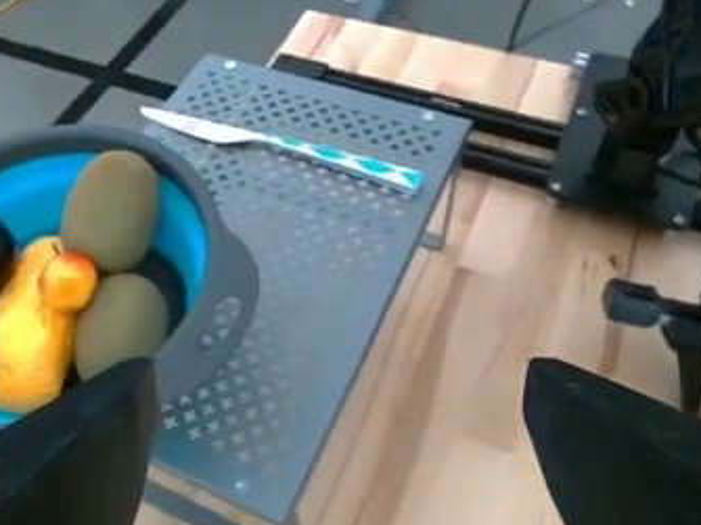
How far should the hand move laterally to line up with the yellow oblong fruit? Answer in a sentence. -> The side offset from the fingertips to the yellow oblong fruit works out to 149 millimetres left.
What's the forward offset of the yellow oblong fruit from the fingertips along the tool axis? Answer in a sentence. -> To be level with the yellow oblong fruit, the gripper must still advance 227 millimetres.
